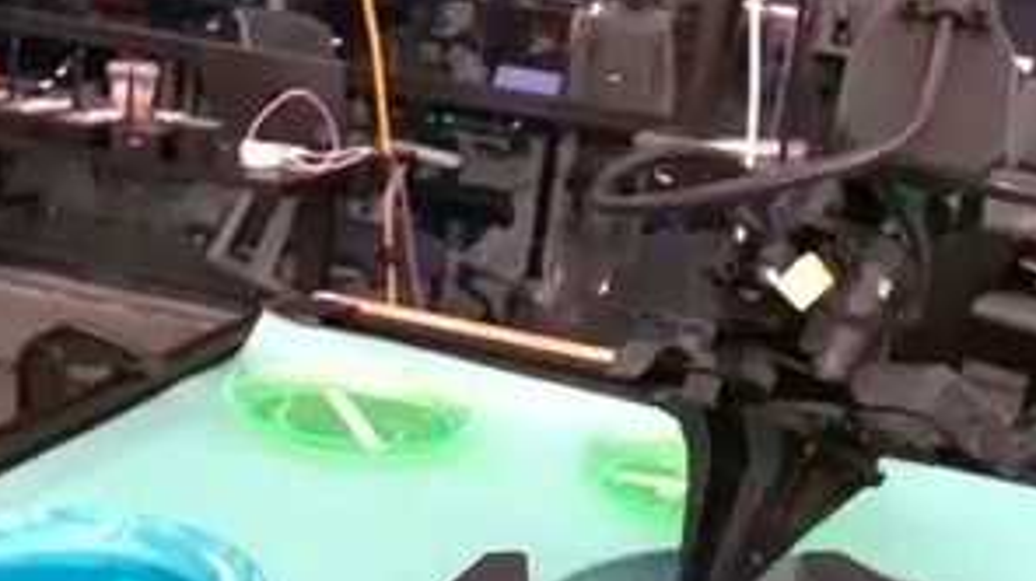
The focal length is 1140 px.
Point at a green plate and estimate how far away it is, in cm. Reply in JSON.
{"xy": [358, 411], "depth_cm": 69.0}
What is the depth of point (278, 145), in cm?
212.2
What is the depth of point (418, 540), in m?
0.544
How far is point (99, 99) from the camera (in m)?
2.219
